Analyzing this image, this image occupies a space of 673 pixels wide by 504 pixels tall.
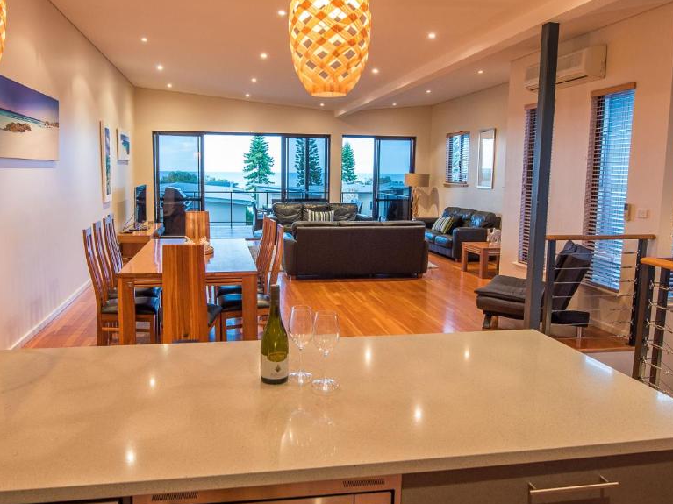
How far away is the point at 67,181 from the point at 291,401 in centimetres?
508

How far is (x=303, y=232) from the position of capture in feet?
22.5

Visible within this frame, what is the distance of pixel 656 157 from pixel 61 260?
18.5 ft

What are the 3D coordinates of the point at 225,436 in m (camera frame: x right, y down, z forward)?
(-0.23, 0.39, 1.13)

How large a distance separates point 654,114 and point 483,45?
1.70 metres

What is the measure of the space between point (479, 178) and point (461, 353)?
8.32 m

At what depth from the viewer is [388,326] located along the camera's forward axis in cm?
510

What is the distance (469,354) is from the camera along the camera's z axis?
5.64ft

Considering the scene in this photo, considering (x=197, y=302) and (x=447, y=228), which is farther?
(x=447, y=228)

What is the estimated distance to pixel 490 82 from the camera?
8719 millimetres

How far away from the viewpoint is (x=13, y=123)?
3.99 meters

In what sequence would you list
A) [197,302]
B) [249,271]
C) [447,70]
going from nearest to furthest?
[197,302]
[249,271]
[447,70]

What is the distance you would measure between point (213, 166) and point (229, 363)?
1019 cm

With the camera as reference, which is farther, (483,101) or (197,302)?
(483,101)

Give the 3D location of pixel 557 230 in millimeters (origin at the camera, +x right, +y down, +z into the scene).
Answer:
(2452, -247, 6158)

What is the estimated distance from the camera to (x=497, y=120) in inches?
354

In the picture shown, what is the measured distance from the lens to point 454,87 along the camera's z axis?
9176 mm

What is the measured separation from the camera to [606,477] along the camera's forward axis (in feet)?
4.03

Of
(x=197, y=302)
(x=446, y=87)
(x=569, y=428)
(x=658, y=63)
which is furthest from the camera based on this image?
(x=446, y=87)

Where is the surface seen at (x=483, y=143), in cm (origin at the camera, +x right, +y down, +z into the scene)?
(254, -189, 947)

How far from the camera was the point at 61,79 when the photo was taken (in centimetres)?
530

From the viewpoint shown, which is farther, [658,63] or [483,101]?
[483,101]

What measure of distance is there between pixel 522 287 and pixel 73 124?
4969mm
